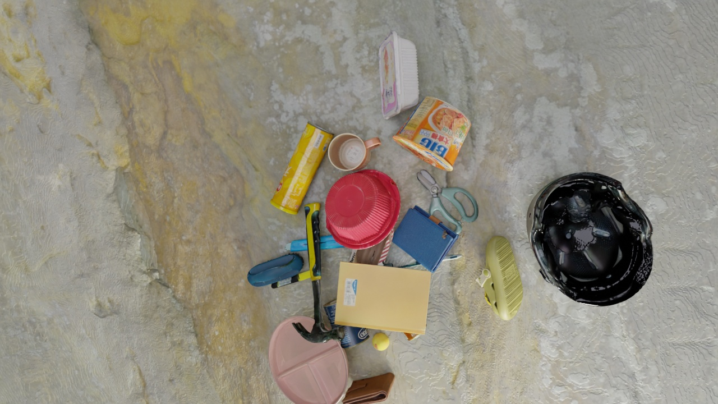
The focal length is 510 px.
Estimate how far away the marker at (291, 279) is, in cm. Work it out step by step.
Edge pixels: (271, 286), (310, 273)
True span parallel to the image plane ≈ 10.0 cm
Span in pixels = sqrt((310 - 271)^2 + (286 - 273)^2) = 41 px
Depth = focal length * true span / span in pixels = 510 * 10.0 / 41 = 124.4 cm
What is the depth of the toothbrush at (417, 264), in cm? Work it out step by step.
Edge pixels: (386, 266), (462, 255)
True span parallel to the image plane ≈ 17.8 cm
Span in pixels = sqrt((462 - 386)^2 + (266 - 255)^2) = 77 px
Depth = focal length * true span / span in pixels = 510 * 17.8 / 77 = 117.9 cm
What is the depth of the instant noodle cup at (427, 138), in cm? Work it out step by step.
Edge pixels: (397, 132), (453, 169)
True span parallel to the image plane ≈ 14.6 cm
Span in pixels = sqrt((453 - 397)^2 + (169 - 132)^2) = 67 px
Depth = focal length * true span / span in pixels = 510 * 14.6 / 67 = 111.1 cm
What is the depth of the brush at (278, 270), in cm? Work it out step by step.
Edge pixels: (247, 279), (303, 261)
True span parallel to the image plane ≈ 14.0 cm
Span in pixels = sqrt((303 - 247)^2 + (279 - 261)^2) = 59 px
Depth = focal length * true span / span in pixels = 510 * 14.0 / 59 = 121.0 cm
